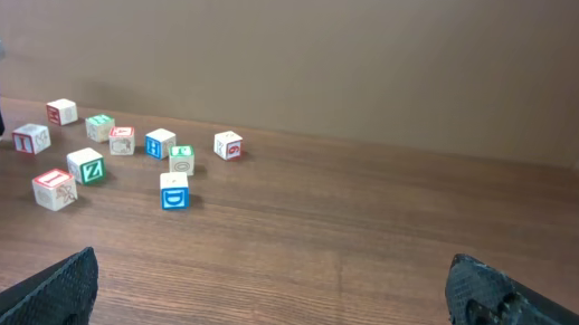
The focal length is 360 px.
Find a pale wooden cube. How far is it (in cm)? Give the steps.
Pixel: (60, 107)
Edges: (47, 115), (76, 108)
Apparent span = √((76 - 47)² + (115 - 108)²) = 30 px
Actual span ≈ 4.4 cm
Distance = focal length · actual span / apparent span = 360 · 4.4 / 30 = 52.8 cm
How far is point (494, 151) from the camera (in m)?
0.623
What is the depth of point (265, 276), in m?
0.330
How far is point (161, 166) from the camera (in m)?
0.481
